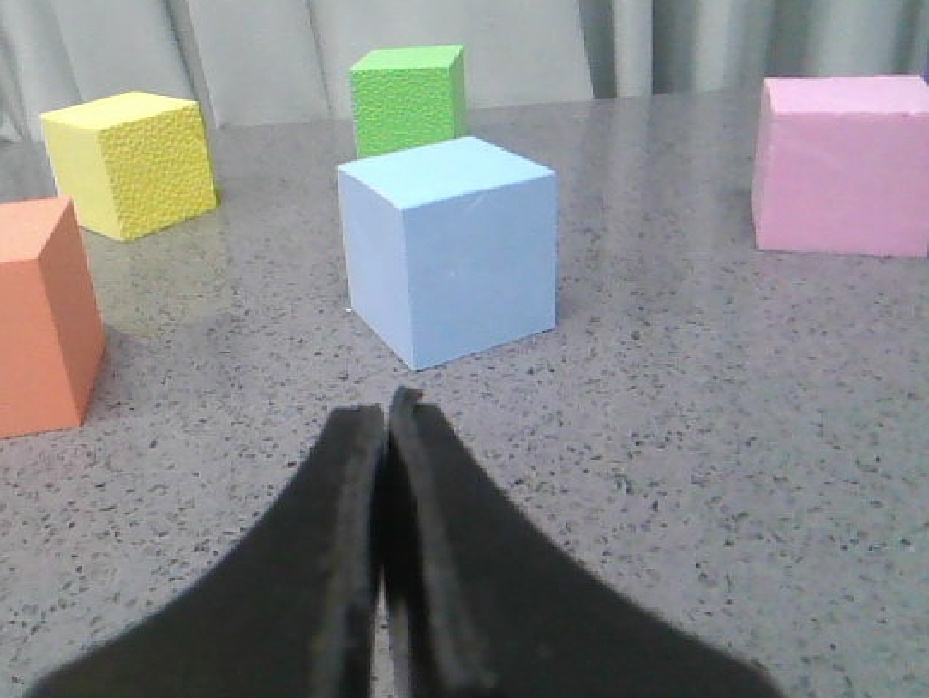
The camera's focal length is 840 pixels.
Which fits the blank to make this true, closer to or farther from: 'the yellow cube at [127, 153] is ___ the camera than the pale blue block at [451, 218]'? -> farther from
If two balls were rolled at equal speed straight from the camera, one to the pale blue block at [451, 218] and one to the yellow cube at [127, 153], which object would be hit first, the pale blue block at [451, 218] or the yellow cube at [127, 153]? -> the pale blue block
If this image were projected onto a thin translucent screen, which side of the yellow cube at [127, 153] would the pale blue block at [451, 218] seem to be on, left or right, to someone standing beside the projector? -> right
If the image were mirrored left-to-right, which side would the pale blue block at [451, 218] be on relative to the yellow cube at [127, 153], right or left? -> left
